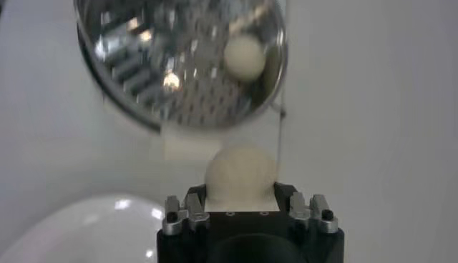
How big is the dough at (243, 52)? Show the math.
True span ≈ 7.4 cm
Edge pixels: (239, 36), (250, 81)
Span in pixels = √((250 - 239)² + (81 - 36)²) = 46 px
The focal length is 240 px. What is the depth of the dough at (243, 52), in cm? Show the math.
Depth = focal length · true span / span in pixels = 240 · 7.4 / 46 = 38.6 cm
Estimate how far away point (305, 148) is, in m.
0.556
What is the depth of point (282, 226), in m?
0.151
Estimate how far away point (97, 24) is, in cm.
31.6
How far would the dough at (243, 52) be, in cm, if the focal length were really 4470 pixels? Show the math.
Depth = focal length · true span / span in pixels = 4470 · 7.4 / 46 = 719.1 cm
